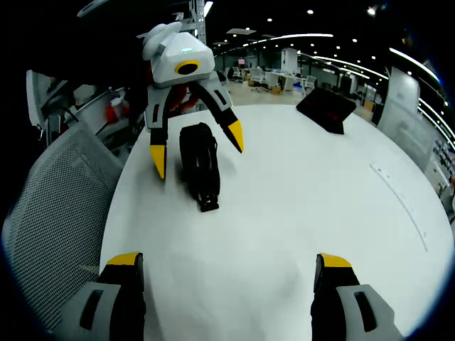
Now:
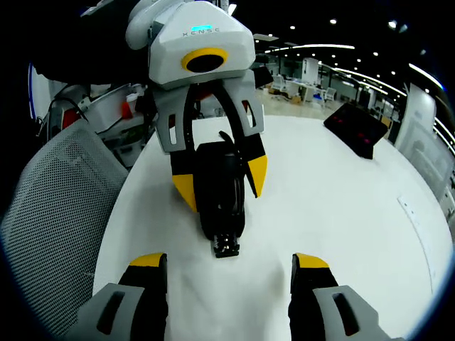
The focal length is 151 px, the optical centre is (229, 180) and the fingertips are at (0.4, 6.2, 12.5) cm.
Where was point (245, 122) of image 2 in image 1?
[219, 103]
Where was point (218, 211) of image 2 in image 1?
[197, 169]
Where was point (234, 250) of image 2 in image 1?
[214, 204]
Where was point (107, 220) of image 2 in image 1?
[107, 214]
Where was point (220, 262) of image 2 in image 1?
[205, 216]
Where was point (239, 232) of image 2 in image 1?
[217, 190]
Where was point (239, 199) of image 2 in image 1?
[213, 161]
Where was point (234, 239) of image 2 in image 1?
[213, 195]
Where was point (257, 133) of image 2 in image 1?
[229, 107]
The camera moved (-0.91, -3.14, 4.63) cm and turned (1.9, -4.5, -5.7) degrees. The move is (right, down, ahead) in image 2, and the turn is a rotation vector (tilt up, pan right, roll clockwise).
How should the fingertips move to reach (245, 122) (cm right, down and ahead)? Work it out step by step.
Same point in image 1: (219, 103)
Lens distortion: too large to triangulate
Depth by eye ≈ 13.3 cm
Right of the camera ≈ 1.5 cm
Down from the camera ≈ -5.4 cm
From the fingertips = (right, down, depth) - fingertips = (1.5, -5.4, 13.3) - (0.4, 6.2, 12.5) = (1.1, -11.6, 0.8) cm
Is that point where the fingertips would close? no
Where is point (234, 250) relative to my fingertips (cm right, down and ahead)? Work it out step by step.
Same point in image 1: (214, 204)
Lens distortion: too large to triangulate
Depth by eye ≈ 14.3 cm
Right of the camera ≈ 0.5 cm
Down from the camera ≈ 7.2 cm
From the fingertips = (right, down, depth) - fingertips = (0.5, 7.2, 14.3) - (0.4, 6.2, 12.5) = (0.1, 1.0, 1.8) cm
Is that point where the fingertips would close? no
